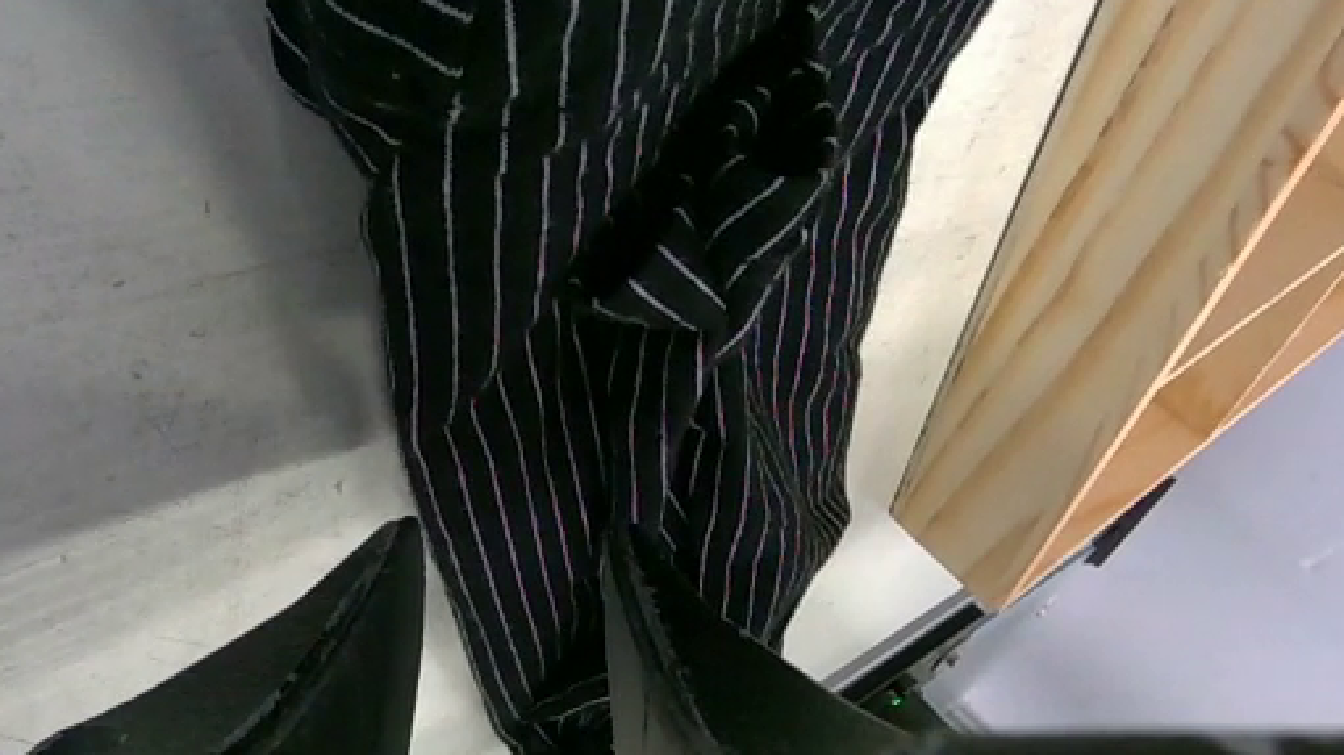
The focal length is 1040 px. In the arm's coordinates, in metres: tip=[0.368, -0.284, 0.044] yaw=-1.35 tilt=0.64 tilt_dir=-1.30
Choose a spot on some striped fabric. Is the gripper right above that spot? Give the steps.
Striped fabric: at (690, 146)
Spot straight below the gripper: (451, 460)
Offset right in the image ≈ 0.030 m
Offset up in the image ≈ 0.052 m
Image right, in the arm's axes = (cos(yaw), sin(yaw)) = (cos(-1.35), sin(-1.35)) = (0.219, -0.976)
Image up, in the arm's axes = (-sin(yaw), cos(yaw)) = (0.976, 0.219)
Move = offset right × image right + offset up × image up = 0.030 × (0.219, -0.976) + 0.052 × (0.976, 0.219) = (0.057, -0.018) m
Target = tip + move = (0.368, -0.284) + (0.057, -0.018) = (0.425, -0.302) m
Length of the move = √(0.057² + (-0.018)²) = 0.060 m
Lined up (within 0.02 m)? 0.060 ≥ 0.02, so no
